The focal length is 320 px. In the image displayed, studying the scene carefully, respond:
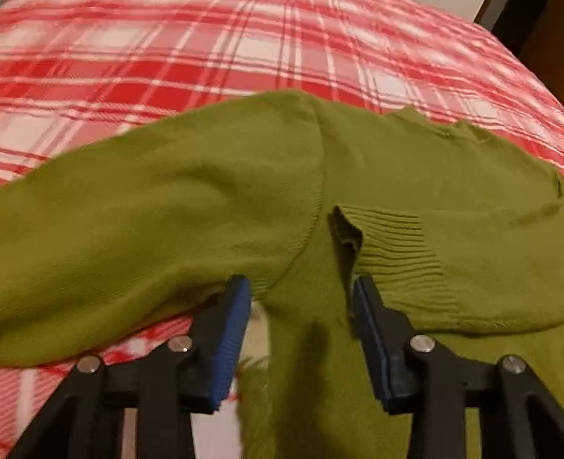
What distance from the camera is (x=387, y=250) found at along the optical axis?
0.160 meters

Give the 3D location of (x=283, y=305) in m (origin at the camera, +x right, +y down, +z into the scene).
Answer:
(0.000, 0.034, 0.139)

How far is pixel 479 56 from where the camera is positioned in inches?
23.36

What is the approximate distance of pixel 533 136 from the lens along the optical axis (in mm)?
363

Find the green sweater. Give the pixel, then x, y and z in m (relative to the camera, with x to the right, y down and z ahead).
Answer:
[412,187], at (0.093, -0.029, 0.210)

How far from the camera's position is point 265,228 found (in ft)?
0.509

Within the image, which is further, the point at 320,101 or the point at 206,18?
the point at 206,18

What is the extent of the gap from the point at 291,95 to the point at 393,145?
0.092 m

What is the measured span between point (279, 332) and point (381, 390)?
2.70 inches

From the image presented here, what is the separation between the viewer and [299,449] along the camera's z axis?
0.106 metres

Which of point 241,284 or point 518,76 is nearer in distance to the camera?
point 241,284

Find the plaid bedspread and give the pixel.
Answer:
[206,21]

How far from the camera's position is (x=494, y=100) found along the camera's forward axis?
1.319ft

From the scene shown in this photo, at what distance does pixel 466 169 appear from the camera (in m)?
0.249

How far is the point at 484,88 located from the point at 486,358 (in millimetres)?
471

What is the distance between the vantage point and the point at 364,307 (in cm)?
10.0

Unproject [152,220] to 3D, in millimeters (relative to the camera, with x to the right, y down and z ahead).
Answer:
(-62, -4, 142)

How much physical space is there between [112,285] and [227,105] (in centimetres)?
15.0

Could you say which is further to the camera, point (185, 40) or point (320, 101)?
point (185, 40)
